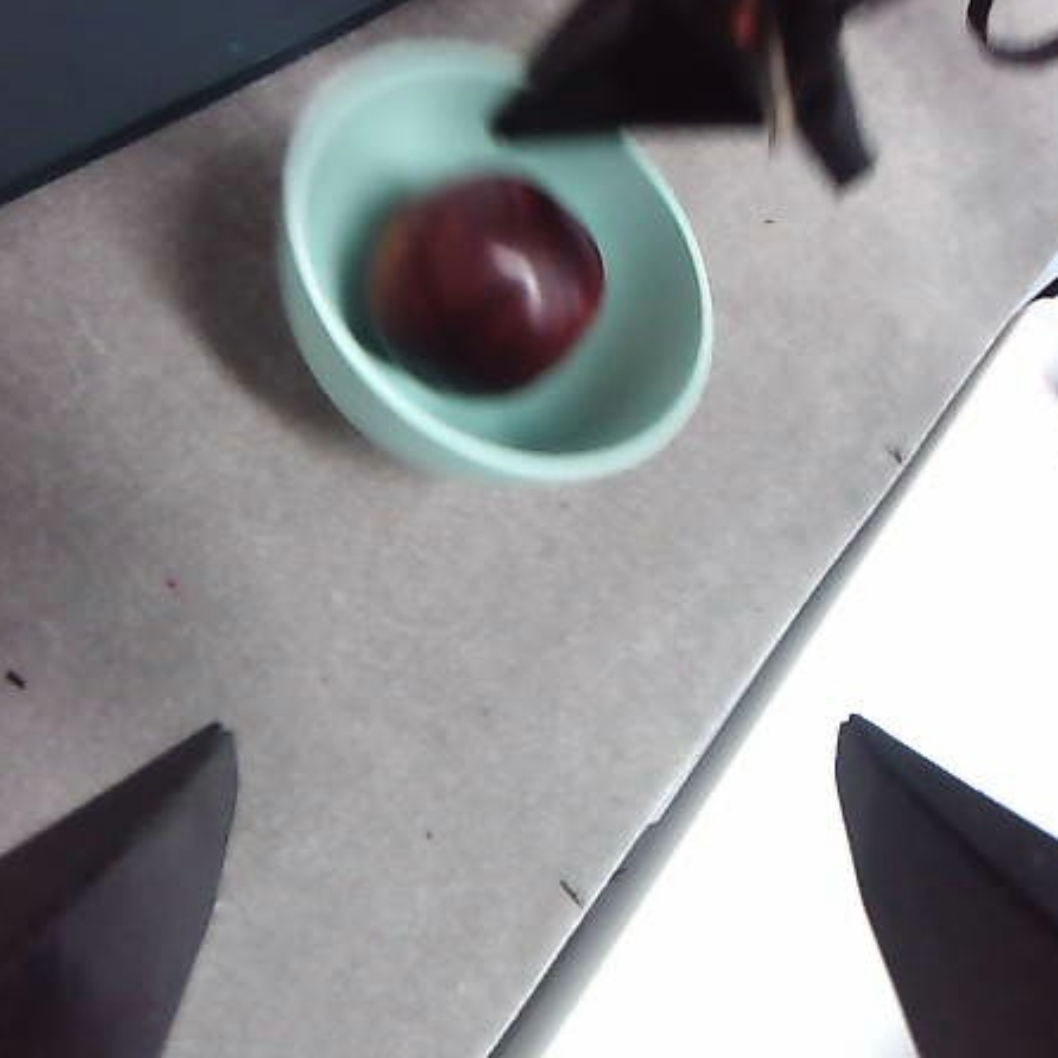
Tell me the move, in the camera's own directions (left/right, up/down, forward/back), that brings the bowl near (397, 122) to where the red apple near (487, 281) is.
A: 2.7 centimeters to the right, 5.1 centimeters down, 2.5 centimeters back
B: 2.7 centimeters to the left, 5.1 centimeters up, 2.5 centimeters back
C: 2.7 centimeters to the right, 5.1 centimeters up, 2.5 centimeters back
D: 2.7 centimeters to the left, 5.1 centimeters down, 2.5 centimeters back
A
With an aperture of 4.8 centimeters, is the gripper too narrow for the red apple?
A: Yes
B: No
A
